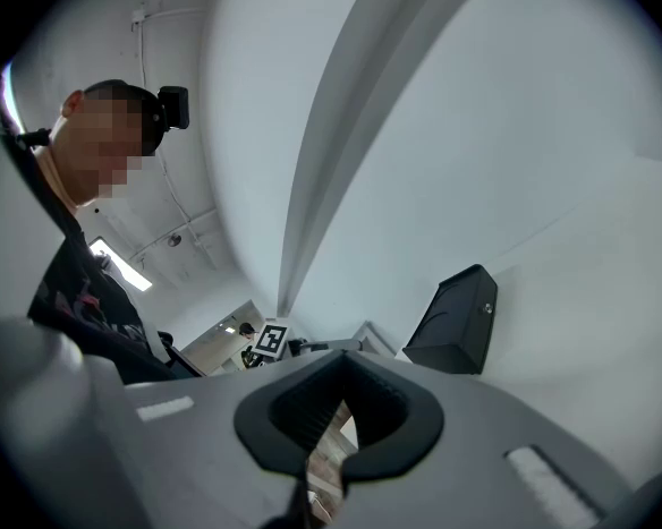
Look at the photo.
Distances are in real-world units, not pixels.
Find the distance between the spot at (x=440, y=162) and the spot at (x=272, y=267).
approx 4.8 feet
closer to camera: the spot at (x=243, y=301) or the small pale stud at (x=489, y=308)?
It's the small pale stud at (x=489, y=308).
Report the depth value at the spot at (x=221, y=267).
Looks like 12.6 feet.
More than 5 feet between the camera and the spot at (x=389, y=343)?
No.
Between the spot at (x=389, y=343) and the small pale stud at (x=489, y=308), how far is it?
That's roughly 3.2 feet.
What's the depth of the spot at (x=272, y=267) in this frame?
It's roughly 5.0 feet from the lens.
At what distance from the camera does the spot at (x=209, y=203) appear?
7.5 feet from the camera.
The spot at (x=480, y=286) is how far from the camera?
0.9 feet from the camera.
